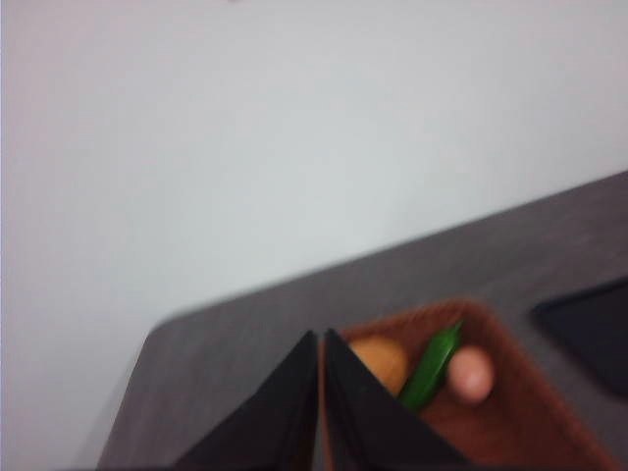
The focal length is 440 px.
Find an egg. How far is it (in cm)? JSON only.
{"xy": [469, 368], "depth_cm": 43.1}
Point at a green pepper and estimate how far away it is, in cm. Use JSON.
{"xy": [417, 392], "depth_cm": 44.0}
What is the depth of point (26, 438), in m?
0.814
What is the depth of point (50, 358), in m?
0.763
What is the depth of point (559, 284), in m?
0.588
